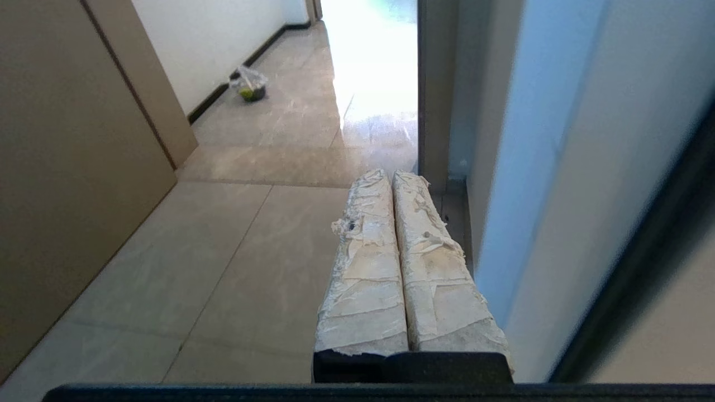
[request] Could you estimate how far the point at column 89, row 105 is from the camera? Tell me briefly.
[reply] The point at column 89, row 105 sits 3.4 ft from the camera.
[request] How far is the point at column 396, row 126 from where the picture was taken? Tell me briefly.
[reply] The estimated depth of the point at column 396, row 126 from the camera is 5.1 ft.
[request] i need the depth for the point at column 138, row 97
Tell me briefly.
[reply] The estimated depth of the point at column 138, row 97 from the camera is 4.0 ft.
